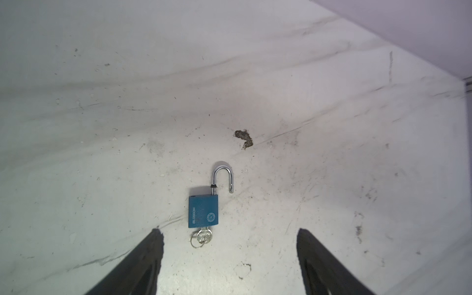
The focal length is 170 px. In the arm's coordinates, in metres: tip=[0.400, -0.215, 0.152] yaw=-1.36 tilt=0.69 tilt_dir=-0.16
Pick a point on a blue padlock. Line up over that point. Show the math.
Blue padlock: pixel (202, 203)
Where the gripper would land: (203, 205)
Gap right in the picture ≈ -0.001 m
Gap up in the picture ≈ 0.002 m
Picture right, in the arm's axes = (cos(yaw), sin(yaw)) = (cos(-1.36), sin(-1.36)) = (0.209, -0.978)
Picture up, in the arm's axes = (-sin(yaw), cos(yaw)) = (0.978, 0.209)
Move = gap right · picture right + gap up · picture up = -0.001 · (0.209, -0.978) + 0.002 · (0.978, 0.209) = (0.002, 0.001) m
Target = tip + move = (0.400, -0.215) + (0.002, 0.001) = (0.402, -0.214) m
Distance to move = √(0.002² + 0.001²) = 0.002 m
Lined up before moving (within 0.02 m)? 0.002 < 0.02, so yes
